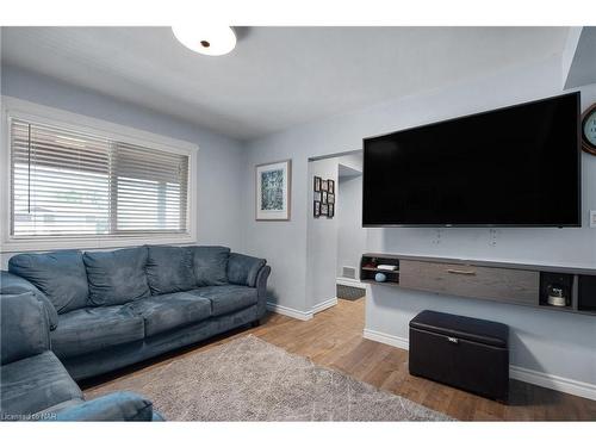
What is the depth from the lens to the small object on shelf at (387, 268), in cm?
250.4
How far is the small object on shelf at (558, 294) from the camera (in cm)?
182.2
